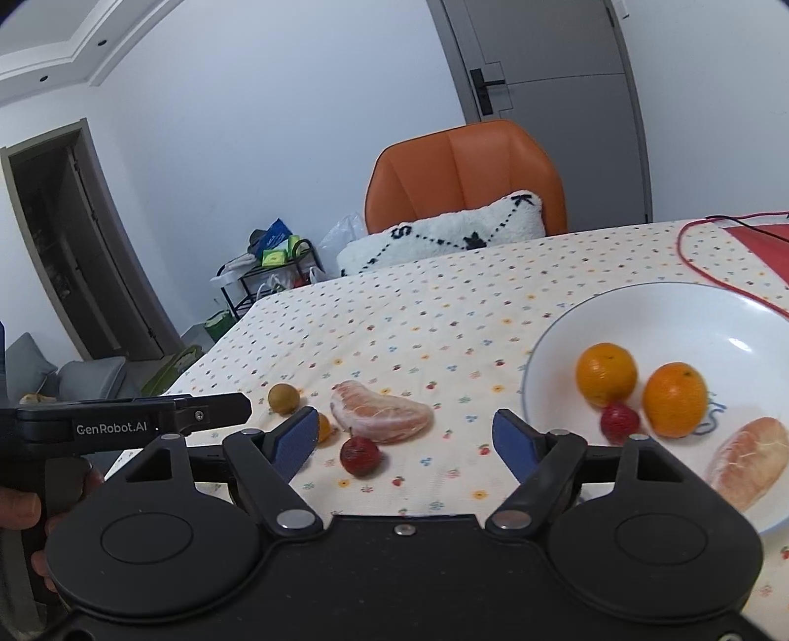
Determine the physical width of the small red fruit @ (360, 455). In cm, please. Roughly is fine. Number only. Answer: 3
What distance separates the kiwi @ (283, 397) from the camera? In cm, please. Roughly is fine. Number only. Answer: 30
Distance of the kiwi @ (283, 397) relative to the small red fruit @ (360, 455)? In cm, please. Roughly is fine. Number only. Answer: 11
